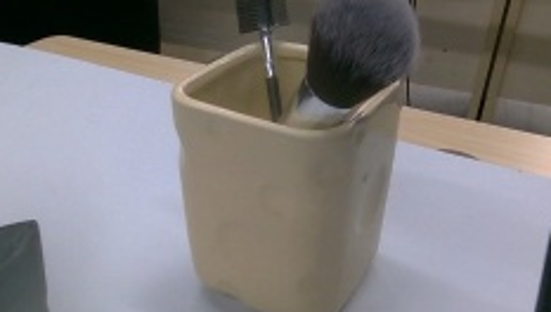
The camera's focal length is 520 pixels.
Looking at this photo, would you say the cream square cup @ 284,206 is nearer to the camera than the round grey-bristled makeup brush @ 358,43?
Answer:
no
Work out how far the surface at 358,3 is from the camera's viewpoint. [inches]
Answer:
6.2 in
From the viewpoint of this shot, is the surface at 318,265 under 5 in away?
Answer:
no
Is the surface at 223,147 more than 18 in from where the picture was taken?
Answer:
no
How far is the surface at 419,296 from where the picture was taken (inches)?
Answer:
10.2 in
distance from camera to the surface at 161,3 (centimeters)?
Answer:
172.4 cm
